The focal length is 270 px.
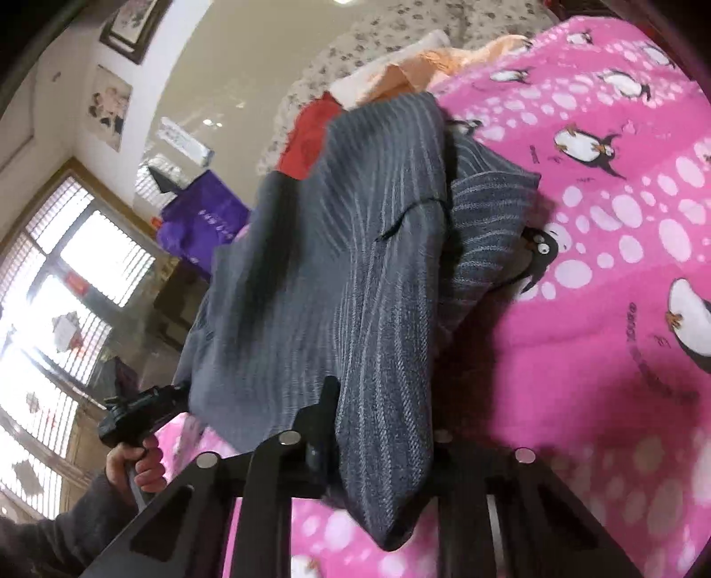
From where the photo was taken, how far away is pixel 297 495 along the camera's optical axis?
7.0 centimetres

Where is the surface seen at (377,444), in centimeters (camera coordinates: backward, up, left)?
(-7.5, -3.9, -0.6)

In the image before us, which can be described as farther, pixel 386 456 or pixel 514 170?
pixel 514 170

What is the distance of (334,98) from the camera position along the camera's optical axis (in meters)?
0.672

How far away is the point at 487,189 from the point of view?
100 millimetres

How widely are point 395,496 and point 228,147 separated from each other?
1763 millimetres

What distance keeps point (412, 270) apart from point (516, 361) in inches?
2.45

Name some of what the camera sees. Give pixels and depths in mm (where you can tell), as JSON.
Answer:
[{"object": "window", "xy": [53, 311]}, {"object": "purple bag", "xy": [200, 218], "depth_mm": 710}]

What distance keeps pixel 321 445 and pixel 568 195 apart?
170mm

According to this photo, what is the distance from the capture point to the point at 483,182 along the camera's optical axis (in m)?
0.100

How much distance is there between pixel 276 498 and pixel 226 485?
22 mm

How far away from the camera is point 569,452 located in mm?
69

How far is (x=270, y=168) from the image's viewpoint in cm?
101.4

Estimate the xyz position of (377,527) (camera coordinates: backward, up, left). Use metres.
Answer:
(-0.065, -0.066, -0.006)

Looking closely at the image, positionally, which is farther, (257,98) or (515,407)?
(257,98)

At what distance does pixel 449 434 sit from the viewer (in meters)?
0.082

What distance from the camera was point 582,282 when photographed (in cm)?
9.2
